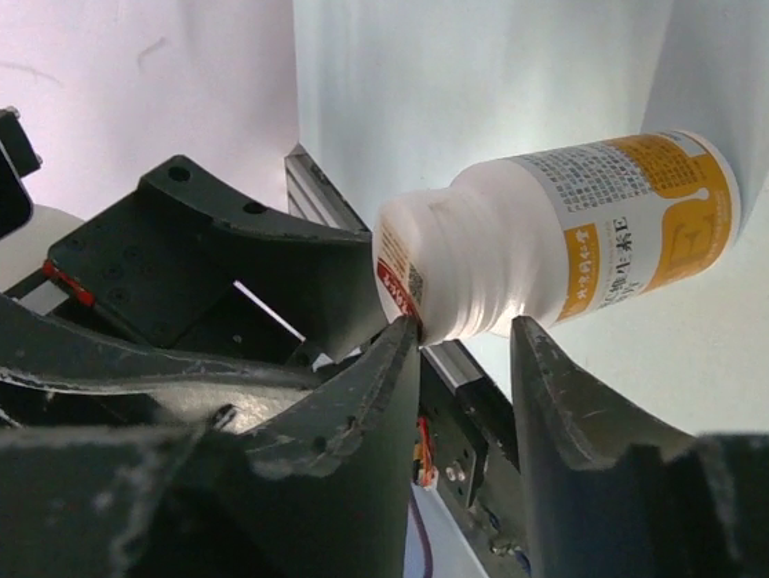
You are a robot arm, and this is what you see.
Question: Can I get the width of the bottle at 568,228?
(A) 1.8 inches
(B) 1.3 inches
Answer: (A) 1.8 inches

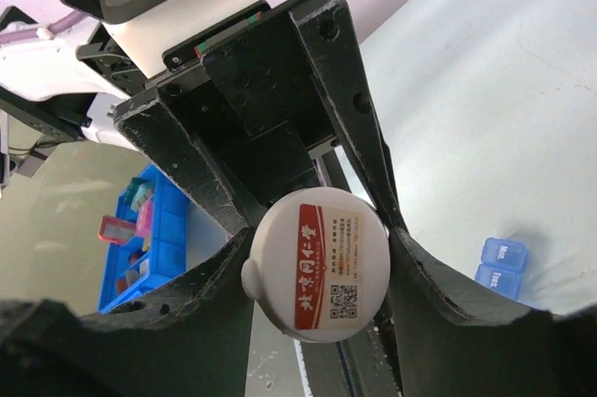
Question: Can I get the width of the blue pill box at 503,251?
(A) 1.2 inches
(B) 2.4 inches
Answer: (A) 1.2 inches

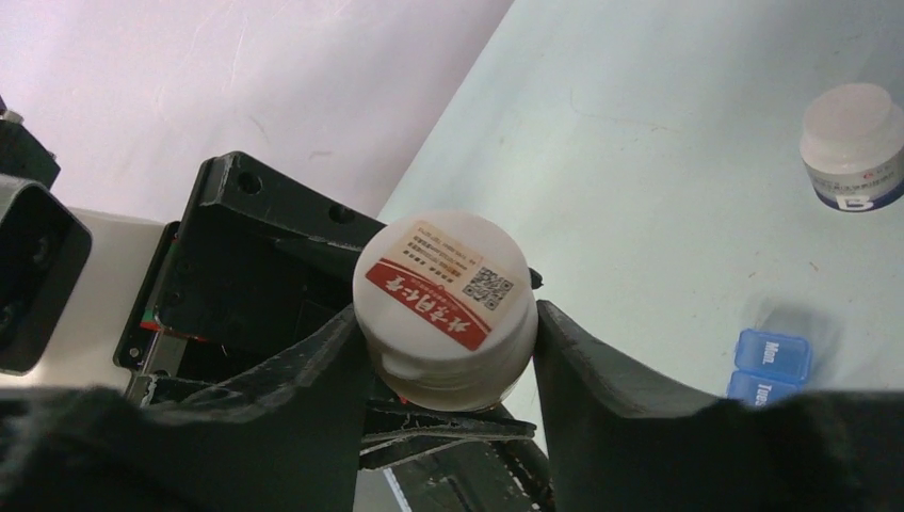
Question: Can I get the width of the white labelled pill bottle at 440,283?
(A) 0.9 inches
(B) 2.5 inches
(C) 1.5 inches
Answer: (C) 1.5 inches

